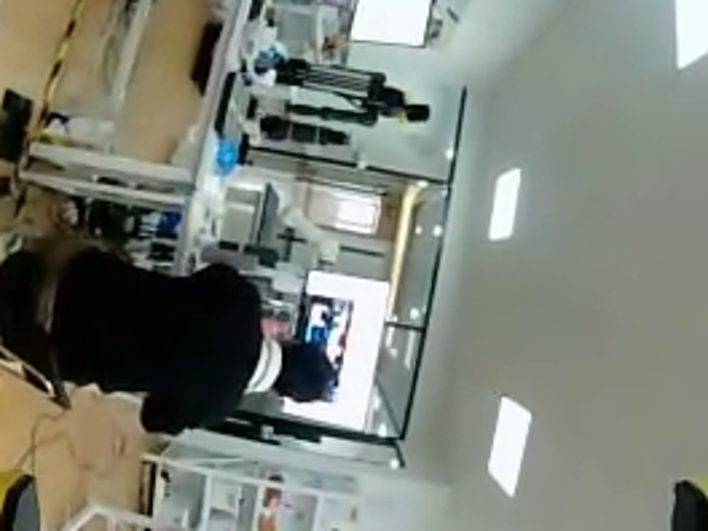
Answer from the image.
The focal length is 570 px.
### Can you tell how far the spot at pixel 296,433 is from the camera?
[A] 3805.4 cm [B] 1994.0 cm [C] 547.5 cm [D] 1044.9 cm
C

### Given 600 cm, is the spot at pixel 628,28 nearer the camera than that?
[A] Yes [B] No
A

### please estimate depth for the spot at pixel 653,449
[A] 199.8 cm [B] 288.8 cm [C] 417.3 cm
A

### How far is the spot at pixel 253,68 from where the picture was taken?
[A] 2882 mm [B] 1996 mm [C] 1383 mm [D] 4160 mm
B

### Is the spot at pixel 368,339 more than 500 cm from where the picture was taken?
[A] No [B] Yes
A

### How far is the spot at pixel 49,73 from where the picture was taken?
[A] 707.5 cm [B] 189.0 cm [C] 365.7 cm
B

